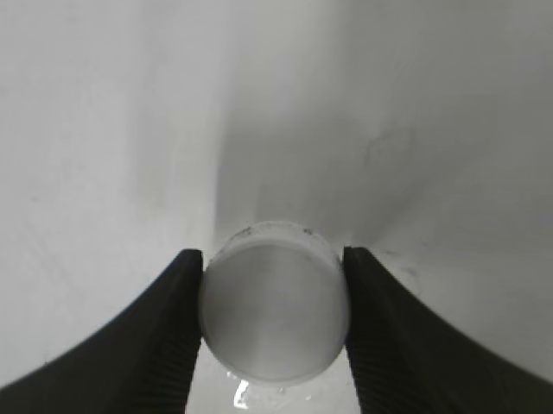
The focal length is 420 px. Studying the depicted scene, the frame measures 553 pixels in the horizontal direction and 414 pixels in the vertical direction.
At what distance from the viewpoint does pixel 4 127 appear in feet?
0.48

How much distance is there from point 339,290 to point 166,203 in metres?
0.07

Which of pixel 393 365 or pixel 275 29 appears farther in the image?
pixel 275 29

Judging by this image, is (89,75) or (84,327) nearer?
(89,75)

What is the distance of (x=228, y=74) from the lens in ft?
0.41

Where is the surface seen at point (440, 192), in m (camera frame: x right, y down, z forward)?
(0.048, 0.000, 0.125)

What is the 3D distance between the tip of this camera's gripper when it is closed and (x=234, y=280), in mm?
18

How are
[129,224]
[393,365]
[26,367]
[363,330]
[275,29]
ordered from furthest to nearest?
[26,367] → [129,224] → [275,29] → [363,330] → [393,365]

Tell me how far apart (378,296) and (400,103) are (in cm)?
5.7

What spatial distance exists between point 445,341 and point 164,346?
52mm

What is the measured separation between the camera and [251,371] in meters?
0.11

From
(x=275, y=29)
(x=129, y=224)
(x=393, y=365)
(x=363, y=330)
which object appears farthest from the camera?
(x=129, y=224)

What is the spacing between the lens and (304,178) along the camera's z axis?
0.431ft

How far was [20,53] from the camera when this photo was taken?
0.14 m

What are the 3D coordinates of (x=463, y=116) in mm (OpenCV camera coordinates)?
(51, -21, 118)

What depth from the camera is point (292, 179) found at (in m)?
0.13

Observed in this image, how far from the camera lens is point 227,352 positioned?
0.11 meters

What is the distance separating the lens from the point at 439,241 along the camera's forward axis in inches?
5.11

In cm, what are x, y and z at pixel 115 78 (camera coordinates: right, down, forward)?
(-5.1, -3.5, 13.3)

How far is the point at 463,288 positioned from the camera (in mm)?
133

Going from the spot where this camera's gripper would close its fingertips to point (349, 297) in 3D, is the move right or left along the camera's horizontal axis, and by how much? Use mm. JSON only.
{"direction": "right", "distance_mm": 19}

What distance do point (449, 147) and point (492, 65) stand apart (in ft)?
0.08

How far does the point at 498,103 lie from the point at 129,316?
0.11 metres

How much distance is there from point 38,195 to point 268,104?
0.09 m

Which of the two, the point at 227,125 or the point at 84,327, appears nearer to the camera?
the point at 227,125

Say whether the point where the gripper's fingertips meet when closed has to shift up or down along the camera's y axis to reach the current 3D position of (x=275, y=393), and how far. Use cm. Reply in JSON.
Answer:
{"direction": "down", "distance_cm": 5.0}

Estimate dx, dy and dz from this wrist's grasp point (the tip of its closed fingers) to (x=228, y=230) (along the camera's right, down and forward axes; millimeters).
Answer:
(-16, -12, 21)
